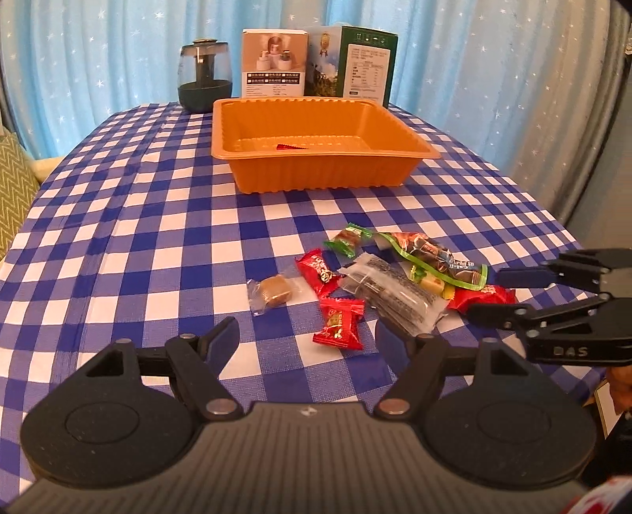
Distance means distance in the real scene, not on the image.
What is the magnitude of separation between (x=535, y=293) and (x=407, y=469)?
12.30 inches

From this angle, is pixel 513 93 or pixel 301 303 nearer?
pixel 301 303

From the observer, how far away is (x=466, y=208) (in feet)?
1.20

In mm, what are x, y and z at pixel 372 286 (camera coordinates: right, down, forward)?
(49, 27, 220)

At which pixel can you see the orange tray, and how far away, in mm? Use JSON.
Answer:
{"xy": [316, 170], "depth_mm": 326}

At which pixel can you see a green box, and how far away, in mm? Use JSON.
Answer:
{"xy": [356, 65], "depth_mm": 483}

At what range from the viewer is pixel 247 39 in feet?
1.55

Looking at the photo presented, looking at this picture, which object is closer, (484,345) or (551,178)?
(484,345)

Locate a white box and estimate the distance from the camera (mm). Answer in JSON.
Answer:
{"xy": [275, 63], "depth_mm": 518}

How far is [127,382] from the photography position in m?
0.06

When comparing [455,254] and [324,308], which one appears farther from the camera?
[455,254]

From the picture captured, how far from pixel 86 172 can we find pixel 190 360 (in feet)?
1.45

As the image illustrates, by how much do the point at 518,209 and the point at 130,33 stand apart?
1.15m

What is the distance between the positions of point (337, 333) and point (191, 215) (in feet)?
0.67

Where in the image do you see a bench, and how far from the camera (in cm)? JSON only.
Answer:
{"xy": [119, 222], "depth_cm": 28.1}

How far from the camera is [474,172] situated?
0.46 m

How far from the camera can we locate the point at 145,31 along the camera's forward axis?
2.098 ft

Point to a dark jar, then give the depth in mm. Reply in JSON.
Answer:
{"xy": [204, 77], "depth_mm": 551}

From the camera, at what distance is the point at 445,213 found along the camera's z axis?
13.67 inches

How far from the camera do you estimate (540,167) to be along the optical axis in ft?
3.09

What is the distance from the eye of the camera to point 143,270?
0.774ft

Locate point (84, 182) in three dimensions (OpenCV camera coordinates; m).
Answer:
(-0.331, -0.101, 0.337)
